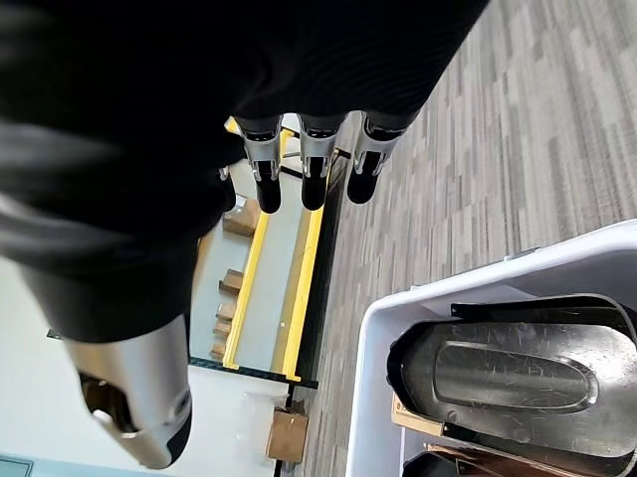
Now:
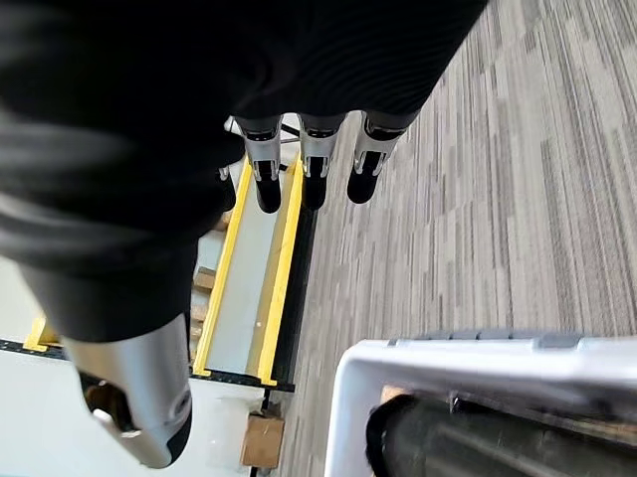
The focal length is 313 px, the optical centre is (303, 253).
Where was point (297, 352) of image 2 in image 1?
[320, 350]
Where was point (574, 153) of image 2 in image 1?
[578, 148]
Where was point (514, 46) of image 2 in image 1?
[524, 55]
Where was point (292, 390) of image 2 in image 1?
[315, 386]
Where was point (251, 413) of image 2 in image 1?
[276, 409]
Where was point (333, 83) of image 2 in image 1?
on the gripper
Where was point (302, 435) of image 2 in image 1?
[325, 429]
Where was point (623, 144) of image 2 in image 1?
[621, 137]
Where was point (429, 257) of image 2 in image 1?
[447, 251]
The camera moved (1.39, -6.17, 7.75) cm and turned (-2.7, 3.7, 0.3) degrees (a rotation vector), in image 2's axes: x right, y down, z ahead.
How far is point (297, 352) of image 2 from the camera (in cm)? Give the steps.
Same point in image 1: (320, 350)
Lens distortion: small
Corrected for the turn = (320, 350) rotated by (2.7, -3.7, -0.3) degrees = (300, 334)
Parallax in y = 334 − 352 = -18 px
Pixels from centre = 334 − 253 = 81 px
Depth = (focal length × move down − pixels from centre × move ahead) ÷ parallax = (313 × (-6.17) − 81 × 7.75) ÷ (-18) = (-1931.21 − 627.75) ÷ (-18) = -2558.96 ÷ (-18) = 142.2 cm
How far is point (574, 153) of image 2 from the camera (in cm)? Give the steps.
Same point in image 1: (578, 148)
Lens distortion: small
Corrected for the turn = (578, 148) rotated by (2.7, -3.7, -0.3) degrees = (548, 136)
Parallax in x = 548 − 574 = -26 px
Pixels from centre = 548 − 303 = 245 px
Depth = (focal length × move right − pixels from centre × move ahead) ÷ parallax = (313 × 1.39 − 245 × 7.75) ÷ (-26) = (435.07 − 1898.75) ÷ (-26) = -1463.68 ÷ (-26) = 56.3 cm
